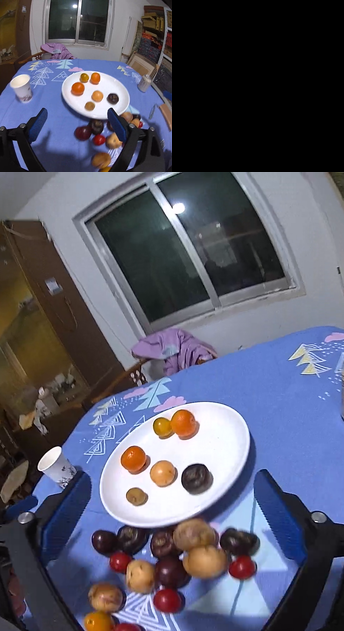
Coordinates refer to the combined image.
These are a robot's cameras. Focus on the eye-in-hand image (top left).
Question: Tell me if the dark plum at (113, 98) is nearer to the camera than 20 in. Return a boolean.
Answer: True

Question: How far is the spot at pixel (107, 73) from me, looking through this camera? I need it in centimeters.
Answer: 47.9 cm

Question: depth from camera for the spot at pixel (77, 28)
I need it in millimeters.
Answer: 1138 mm

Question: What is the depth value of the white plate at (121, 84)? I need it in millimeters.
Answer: 345 mm

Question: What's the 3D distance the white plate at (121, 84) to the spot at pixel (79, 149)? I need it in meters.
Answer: 0.302 m

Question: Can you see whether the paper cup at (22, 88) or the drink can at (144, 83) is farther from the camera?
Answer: The drink can

